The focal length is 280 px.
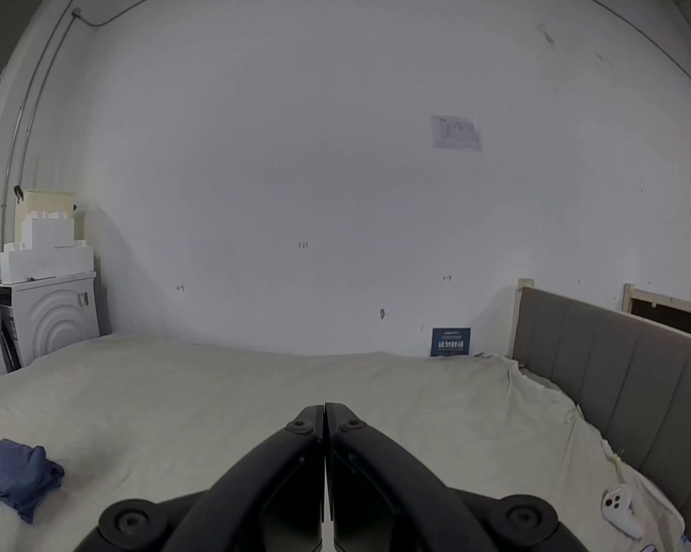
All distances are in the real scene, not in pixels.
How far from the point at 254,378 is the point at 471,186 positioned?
3.737 ft

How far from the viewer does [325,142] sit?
43.65 inches

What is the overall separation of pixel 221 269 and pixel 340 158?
0.727 meters

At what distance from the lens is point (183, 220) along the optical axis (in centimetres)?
118.9

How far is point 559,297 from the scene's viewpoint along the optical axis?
2.436 ft

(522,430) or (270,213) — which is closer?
(522,430)

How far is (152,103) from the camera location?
3.766ft

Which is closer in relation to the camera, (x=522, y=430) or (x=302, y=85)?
(x=522, y=430)

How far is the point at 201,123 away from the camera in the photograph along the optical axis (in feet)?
3.733

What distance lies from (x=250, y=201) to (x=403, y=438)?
108.2 centimetres

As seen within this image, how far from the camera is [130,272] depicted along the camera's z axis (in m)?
1.241

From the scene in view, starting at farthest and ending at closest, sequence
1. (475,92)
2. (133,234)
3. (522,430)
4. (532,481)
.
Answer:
(133,234) → (475,92) → (522,430) → (532,481)

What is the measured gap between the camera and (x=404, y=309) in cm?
114.3

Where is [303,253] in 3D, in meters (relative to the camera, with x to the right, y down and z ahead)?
(-0.178, -0.097, 1.156)

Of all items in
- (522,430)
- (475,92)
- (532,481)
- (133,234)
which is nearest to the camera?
(532,481)

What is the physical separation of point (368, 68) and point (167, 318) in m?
1.591

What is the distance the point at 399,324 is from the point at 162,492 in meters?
1.014

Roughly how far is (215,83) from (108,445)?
5.185ft

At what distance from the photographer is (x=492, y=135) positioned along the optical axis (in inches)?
41.21

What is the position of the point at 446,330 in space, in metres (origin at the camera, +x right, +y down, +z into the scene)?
(0.438, 0.232, 1.135)

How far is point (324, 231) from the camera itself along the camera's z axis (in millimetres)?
1142

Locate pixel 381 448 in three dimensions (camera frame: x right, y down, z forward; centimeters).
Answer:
(1.1, 5.0, 7.0)

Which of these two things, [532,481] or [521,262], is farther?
[521,262]
